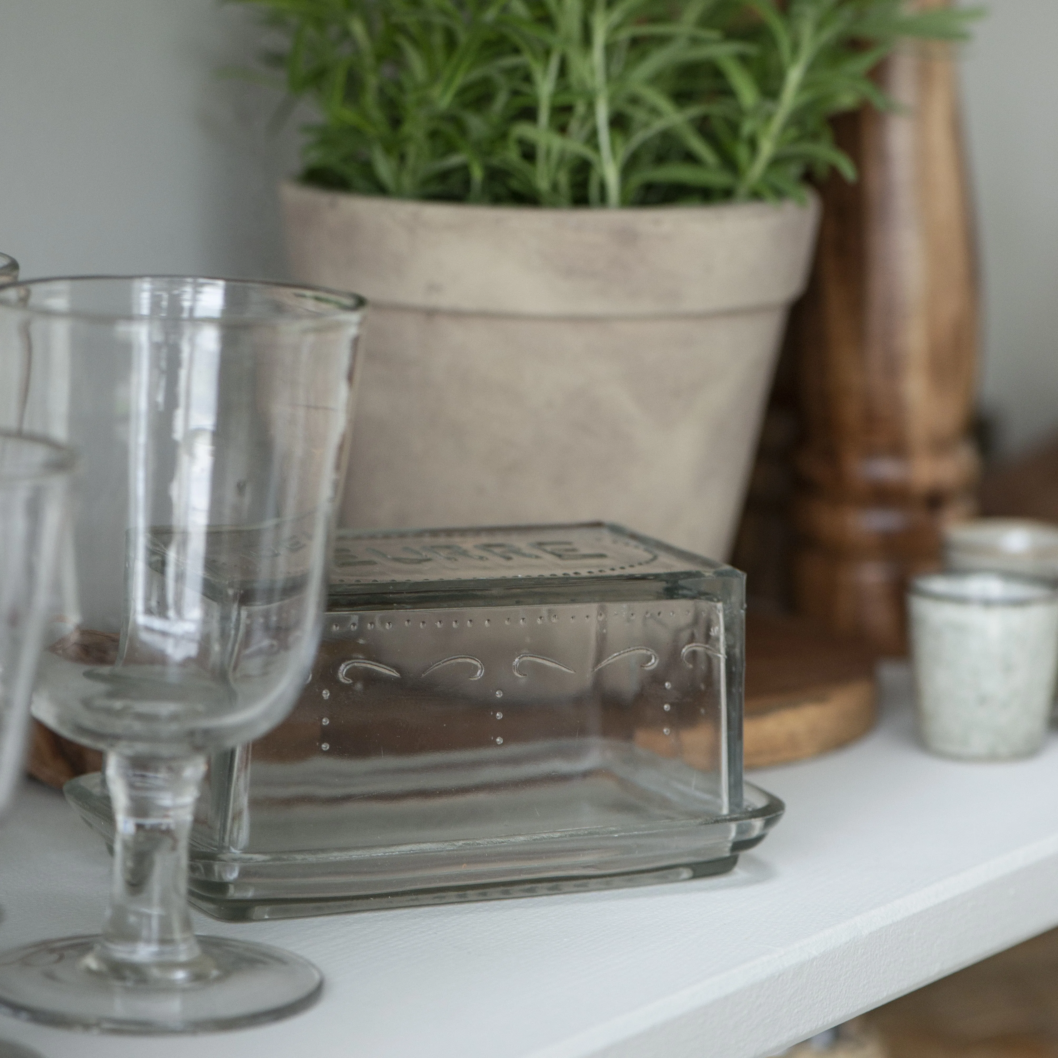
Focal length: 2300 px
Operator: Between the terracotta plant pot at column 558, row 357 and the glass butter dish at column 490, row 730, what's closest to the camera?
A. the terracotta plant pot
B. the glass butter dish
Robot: B.
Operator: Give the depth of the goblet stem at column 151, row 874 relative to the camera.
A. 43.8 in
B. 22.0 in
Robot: B.
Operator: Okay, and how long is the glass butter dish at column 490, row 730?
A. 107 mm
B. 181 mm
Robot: B.
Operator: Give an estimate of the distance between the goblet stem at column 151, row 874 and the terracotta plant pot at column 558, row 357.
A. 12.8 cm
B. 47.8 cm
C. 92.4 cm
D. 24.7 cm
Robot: D.
